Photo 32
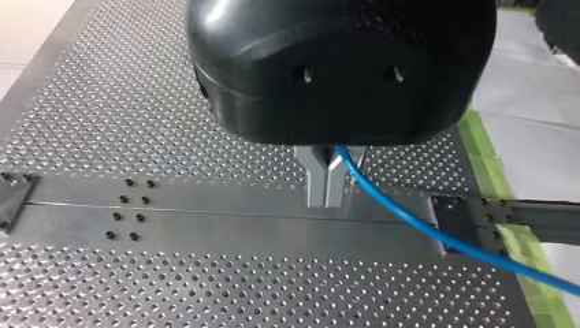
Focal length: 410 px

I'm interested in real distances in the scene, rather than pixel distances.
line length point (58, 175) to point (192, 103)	0.243 m.
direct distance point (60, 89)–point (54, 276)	0.373 m.
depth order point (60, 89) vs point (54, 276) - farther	Point (60, 89).
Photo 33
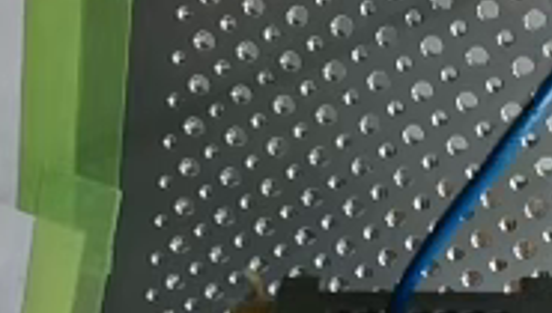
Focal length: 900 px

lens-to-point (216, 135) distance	0.422 m.
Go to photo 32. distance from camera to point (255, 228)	0.571 m.
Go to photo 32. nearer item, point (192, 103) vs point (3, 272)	Point (3, 272).
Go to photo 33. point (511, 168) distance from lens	0.384 m.
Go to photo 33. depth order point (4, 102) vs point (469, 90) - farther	Point (4, 102).
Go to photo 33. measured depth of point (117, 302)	0.461 m.
